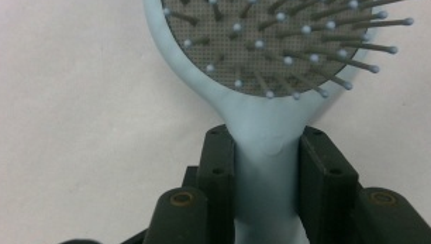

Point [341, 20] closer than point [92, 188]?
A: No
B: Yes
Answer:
B
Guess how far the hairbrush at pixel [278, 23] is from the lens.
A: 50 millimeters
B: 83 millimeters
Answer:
B
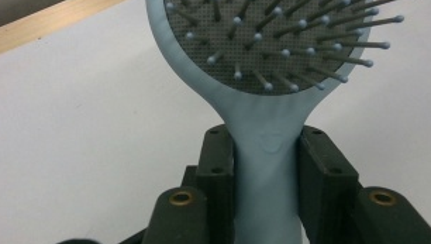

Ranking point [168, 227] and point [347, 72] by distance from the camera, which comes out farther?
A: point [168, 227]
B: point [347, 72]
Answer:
B
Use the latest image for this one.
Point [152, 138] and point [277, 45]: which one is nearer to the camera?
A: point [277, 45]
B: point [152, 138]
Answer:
A
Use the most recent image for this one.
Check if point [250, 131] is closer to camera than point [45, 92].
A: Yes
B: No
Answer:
A
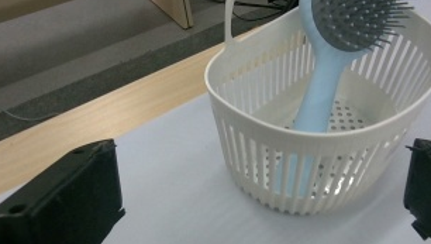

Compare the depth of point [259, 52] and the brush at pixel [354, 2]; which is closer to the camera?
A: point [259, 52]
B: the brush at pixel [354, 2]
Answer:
B
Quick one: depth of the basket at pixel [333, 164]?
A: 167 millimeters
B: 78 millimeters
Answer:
A
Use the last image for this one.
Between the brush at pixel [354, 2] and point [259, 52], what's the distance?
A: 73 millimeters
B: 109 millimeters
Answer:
A
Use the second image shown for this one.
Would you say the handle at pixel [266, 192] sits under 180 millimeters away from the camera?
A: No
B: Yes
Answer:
B
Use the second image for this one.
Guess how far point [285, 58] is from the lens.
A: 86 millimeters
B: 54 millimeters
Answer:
A
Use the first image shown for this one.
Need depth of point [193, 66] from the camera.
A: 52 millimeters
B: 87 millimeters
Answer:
B
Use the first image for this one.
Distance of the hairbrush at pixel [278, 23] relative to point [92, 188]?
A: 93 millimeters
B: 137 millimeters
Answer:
A
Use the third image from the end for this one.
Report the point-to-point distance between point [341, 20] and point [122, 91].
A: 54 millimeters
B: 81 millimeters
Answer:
B
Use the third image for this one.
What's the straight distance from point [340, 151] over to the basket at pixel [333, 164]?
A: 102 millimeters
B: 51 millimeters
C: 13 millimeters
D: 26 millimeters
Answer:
C
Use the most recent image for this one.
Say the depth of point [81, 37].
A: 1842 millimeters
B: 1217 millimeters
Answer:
A
